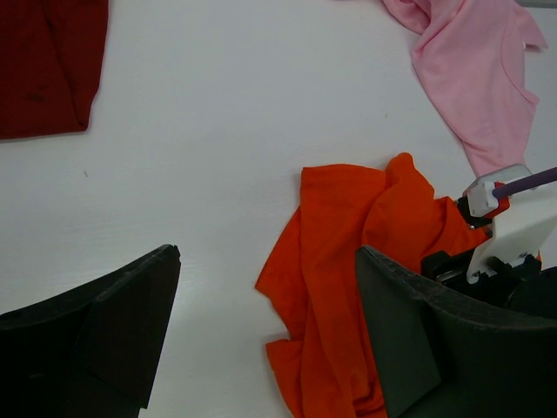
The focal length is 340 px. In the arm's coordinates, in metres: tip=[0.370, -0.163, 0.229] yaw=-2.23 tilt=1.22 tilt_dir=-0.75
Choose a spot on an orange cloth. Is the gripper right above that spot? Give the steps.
Orange cloth: at (354, 206)
Going straight down, the gripper lands at: (229, 295)
Gap right in the image ≈ 0.126 m
Gap up in the image ≈ 0.089 m
Image right, in the arm's axes = (cos(yaw), sin(yaw)) = (cos(-2.23), sin(-2.23)) = (-0.612, -0.790)
Image up, in the arm's axes = (-sin(yaw), cos(yaw)) = (0.790, -0.612)
Move = gap right × image right + gap up × image up = 0.126 × (-0.612, -0.790) + 0.089 × (0.790, -0.612) = (-0.007, -0.154) m
New position = tip + move = (0.370, -0.163) + (-0.007, -0.154) = (0.363, -0.317) m
Length of the move = √((-0.007)² + (-0.154)²) = 0.154 m
Lined up (within 0.02 m)? 0.154 ≥ 0.02, so no
